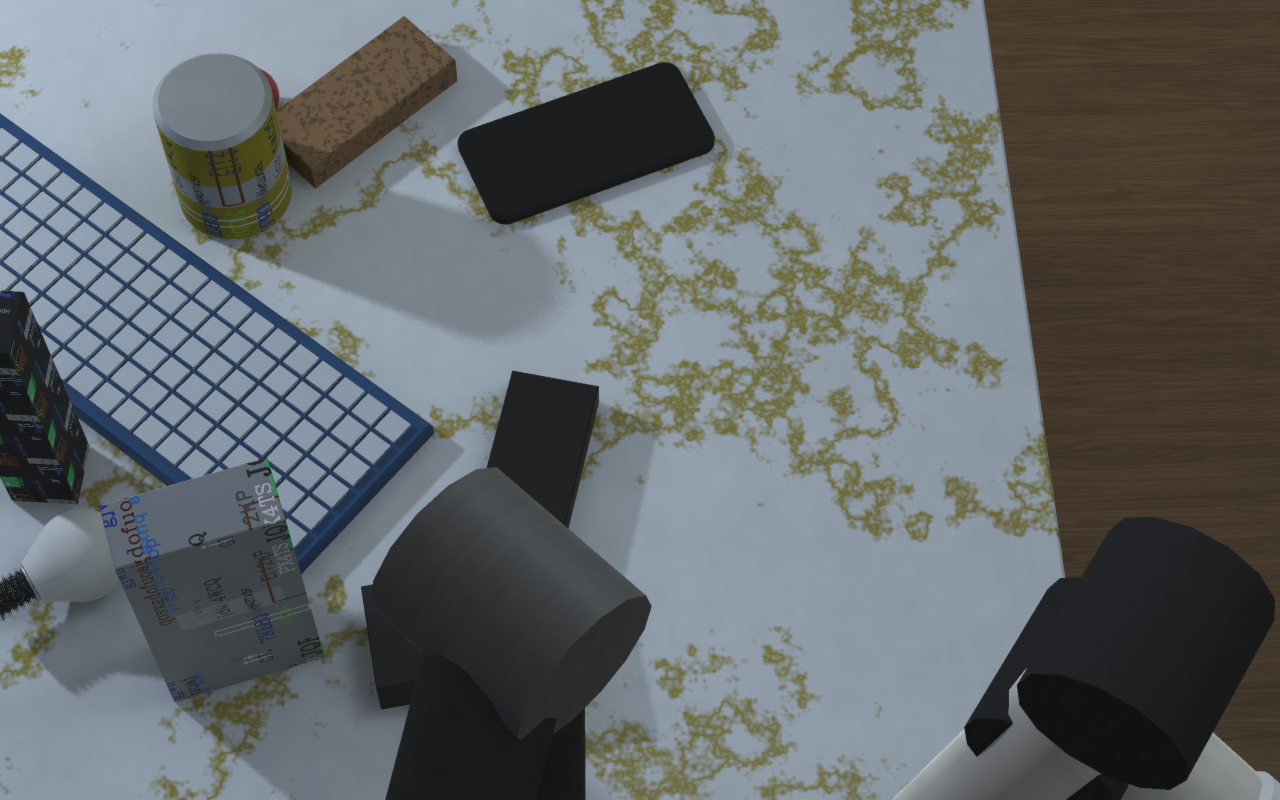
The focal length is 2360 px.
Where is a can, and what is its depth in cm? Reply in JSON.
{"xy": [223, 145], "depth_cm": 145.0}
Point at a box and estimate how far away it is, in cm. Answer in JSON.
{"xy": [213, 579], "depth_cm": 127.0}
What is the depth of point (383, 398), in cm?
147.2
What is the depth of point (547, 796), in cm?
89.8
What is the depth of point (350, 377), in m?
1.48
